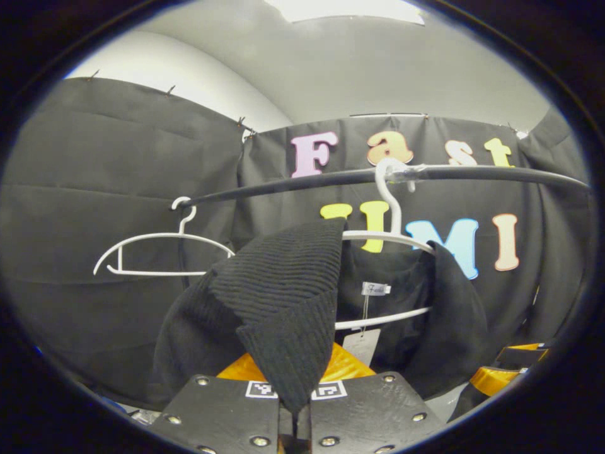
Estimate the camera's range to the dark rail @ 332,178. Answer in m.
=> 0.253 meters.
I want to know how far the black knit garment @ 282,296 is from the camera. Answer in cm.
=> 8.7 centimeters.
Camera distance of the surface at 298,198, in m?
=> 1.026 meters.
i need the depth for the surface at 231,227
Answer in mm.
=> 1205 millimeters.
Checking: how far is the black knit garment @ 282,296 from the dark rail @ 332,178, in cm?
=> 20.4 centimeters.
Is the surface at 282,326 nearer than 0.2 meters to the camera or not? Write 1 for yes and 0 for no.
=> 1
